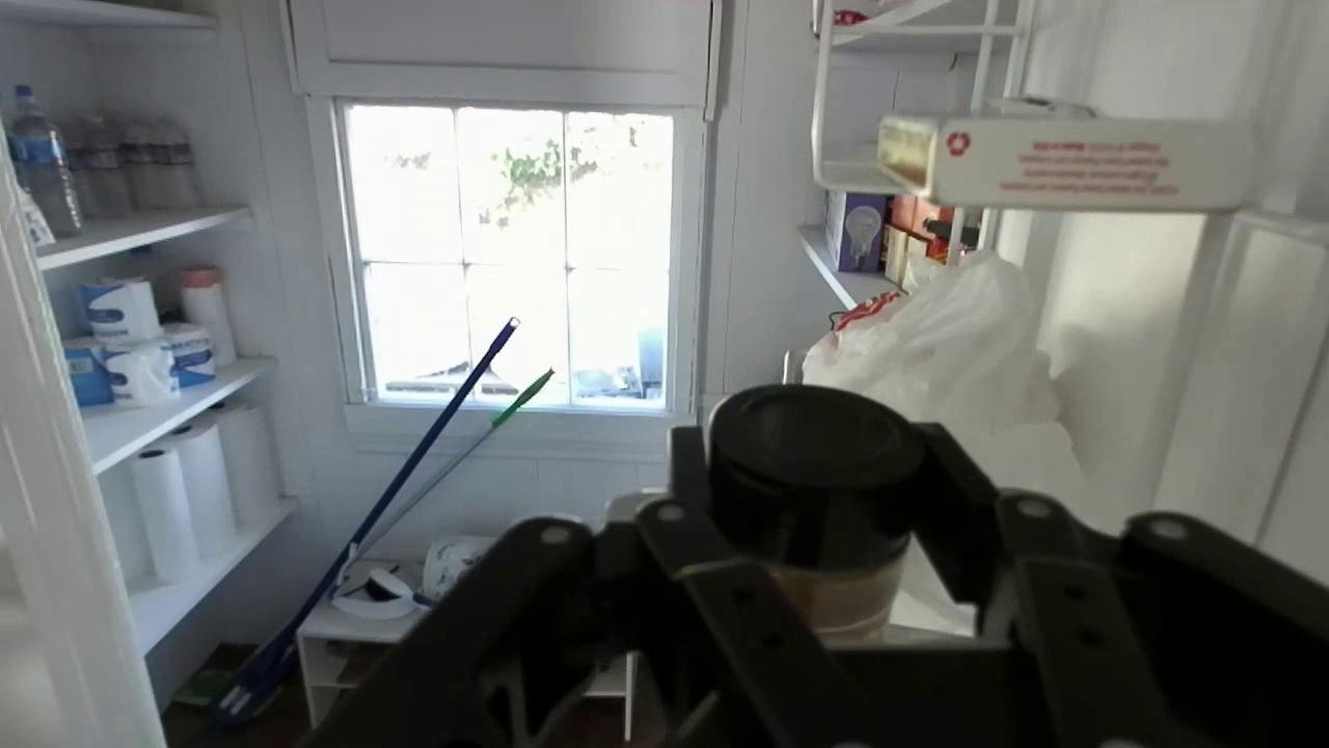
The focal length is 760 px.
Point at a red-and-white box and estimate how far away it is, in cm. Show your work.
Position in the image: (1003, 162)
Opposite edges: (1064, 209), (1066, 116)
Size in pixels = √((1066 − 1064)² + (209 − 116)²) = 93 px
Real size ≈ 1.9 cm
Depth = focal length × real size ÷ size in pixels = 760 × 1.9 ÷ 93 = 15.5 cm
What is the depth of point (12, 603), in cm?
63.8
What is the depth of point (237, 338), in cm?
176.8
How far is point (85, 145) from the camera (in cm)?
145.2
